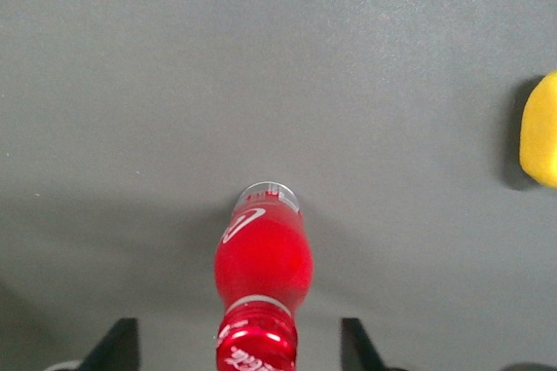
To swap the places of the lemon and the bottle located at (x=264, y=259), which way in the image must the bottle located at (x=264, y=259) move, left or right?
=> right
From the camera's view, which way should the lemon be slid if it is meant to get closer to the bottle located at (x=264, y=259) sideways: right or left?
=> left
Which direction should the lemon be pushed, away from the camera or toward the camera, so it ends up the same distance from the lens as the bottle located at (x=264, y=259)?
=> toward the camera
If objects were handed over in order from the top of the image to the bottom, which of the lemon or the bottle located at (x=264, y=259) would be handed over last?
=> the bottle
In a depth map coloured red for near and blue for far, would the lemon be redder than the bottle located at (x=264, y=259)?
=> no
